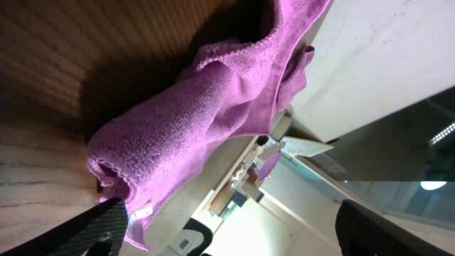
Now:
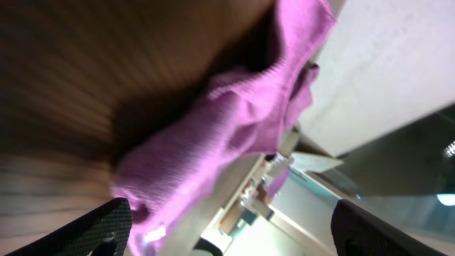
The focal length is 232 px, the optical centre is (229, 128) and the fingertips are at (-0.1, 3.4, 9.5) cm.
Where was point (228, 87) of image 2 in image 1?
[219, 57]
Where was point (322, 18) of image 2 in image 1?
out of view
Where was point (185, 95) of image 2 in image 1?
[170, 64]
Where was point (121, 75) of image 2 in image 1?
[97, 32]
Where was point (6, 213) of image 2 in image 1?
out of view
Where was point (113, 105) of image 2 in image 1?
[87, 67]
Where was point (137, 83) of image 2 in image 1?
[115, 44]
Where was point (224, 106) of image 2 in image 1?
[213, 78]
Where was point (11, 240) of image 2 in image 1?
out of view
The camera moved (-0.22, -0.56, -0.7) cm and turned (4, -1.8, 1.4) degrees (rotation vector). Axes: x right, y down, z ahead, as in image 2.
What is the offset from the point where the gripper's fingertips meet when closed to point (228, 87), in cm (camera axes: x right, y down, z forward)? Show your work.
Same point in image 1: (219, 57)
Lens distortion: small
Without the rotation = (219, 57) rotated by (-4, 1.8, -1.4) degrees = (225, 75)
Disparity in y = 75 − 87 = -12 px
Pixels from centre = 75 − 128 = -53 px
Depth = (focal length × move down − pixels from centre × move ahead) ÷ disparity = (232 × (-0.56) − (-53) × (-0.7)) ÷ (-12) = (-129.92 − 37.1) ÷ (-12) = -167.02 ÷ (-12) = 13.9 cm
Right of the camera = (x − centre x) × depth ÷ focal length = (228 − 229) × 13.9 ÷ 232 = -0.1 cm
Down from the camera = (y − centre y) × depth ÷ focal length = (87 − 128) × 13.9 ÷ 232 = -2.5 cm
From the fingertips = (right, down, depth) − fingertips = (-0.1, -2.5, 13.9) − (-0.1, 3.4, 9.5) = (0.0, -5.9, 4.4) cm
If I closed now, would that point be between the fingertips? no
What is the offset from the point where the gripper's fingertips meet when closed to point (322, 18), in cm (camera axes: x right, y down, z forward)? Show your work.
Same point in image 1: out of view, so can't triangulate
Depth ≈ 19.7 cm
Right of the camera = (x − centre x) × depth ÷ focal length = (322 − 229) × 19.7 ÷ 232 = 7.9 cm
Down from the camera = (y − centre y) × depth ÷ focal length = (18 − 128) × 19.7 ÷ 232 = -9.3 cm
From the fingertips = (right, down, depth) − fingertips = (7.9, -9.3, 19.7) − (-0.1, 3.4, 9.5) = (8.0, -12.7, 10.2) cm
If I closed now, would that point be between the fingertips? no
